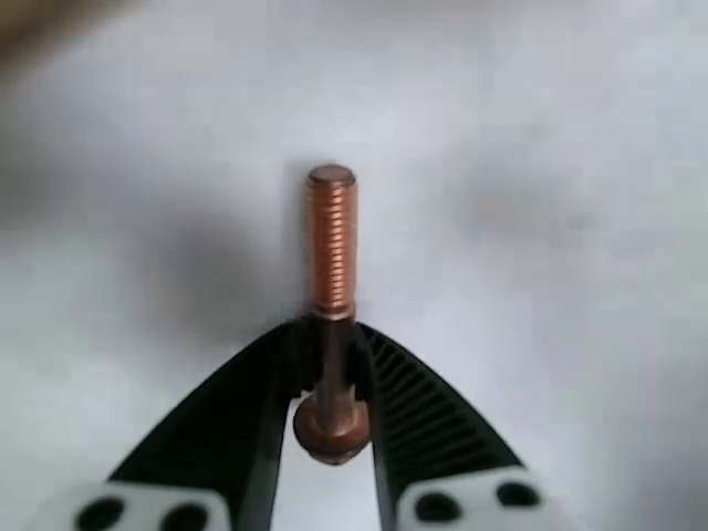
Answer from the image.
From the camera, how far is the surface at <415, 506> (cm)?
7.5 cm
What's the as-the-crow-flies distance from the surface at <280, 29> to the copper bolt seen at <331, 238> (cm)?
4.4 cm
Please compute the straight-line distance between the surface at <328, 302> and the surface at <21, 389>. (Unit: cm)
9.5 cm
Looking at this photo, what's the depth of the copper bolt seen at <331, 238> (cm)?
11.4 cm
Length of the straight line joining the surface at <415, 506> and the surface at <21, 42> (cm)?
10.3 cm
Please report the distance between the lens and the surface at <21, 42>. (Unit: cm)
9.0 cm
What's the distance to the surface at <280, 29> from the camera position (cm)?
9.3 cm
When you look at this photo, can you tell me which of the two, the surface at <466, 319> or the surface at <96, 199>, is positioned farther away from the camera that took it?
the surface at <466, 319>
